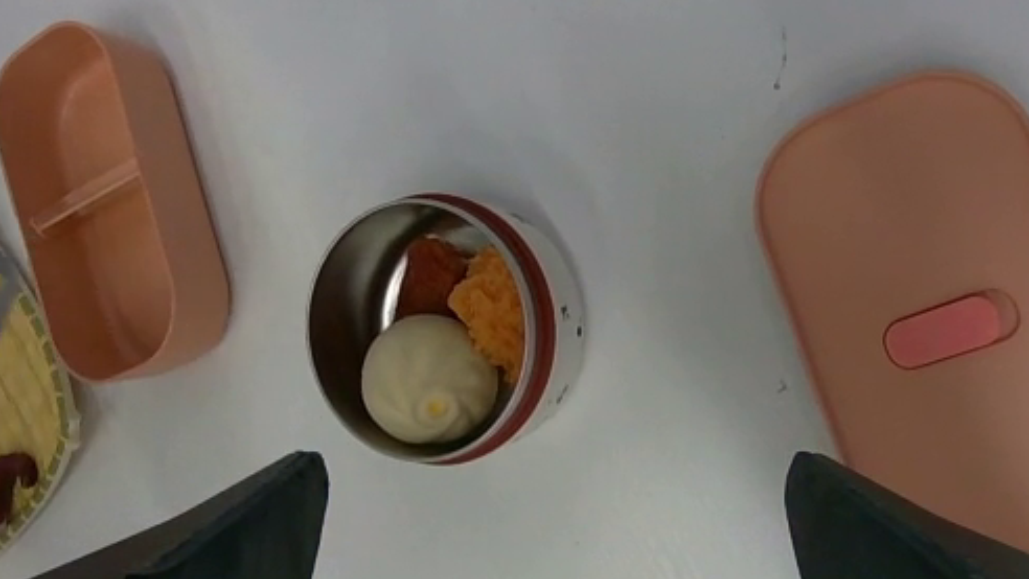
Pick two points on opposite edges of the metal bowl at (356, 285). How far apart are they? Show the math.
Physical span ≈ 11.4 cm
Opposite edges: (383, 205), (503, 444)
Apparent span = √((503 - 383)² + (444 - 205)²) = 267 px
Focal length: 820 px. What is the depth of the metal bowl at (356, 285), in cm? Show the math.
Depth = focal length × physical span / apparent span = 820 × 11.4 / 267 = 35.0 cm
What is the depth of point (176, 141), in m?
0.437
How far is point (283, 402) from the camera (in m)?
0.440
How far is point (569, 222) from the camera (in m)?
0.366
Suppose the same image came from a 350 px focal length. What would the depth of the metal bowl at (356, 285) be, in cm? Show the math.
Depth = focal length × physical span / apparent span = 350 × 11.4 / 267 = 14.9 cm
